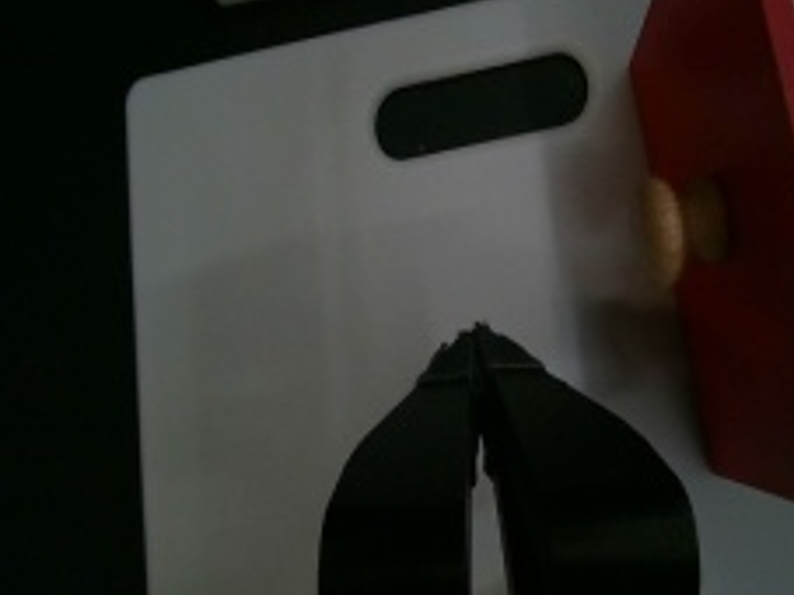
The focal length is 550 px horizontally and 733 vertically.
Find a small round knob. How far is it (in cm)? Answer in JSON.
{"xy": [680, 225], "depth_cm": 14.1}
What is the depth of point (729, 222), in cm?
14.4
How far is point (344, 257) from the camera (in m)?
0.21
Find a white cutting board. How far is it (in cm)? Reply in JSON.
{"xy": [295, 278], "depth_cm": 21.1}
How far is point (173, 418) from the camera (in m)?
0.21
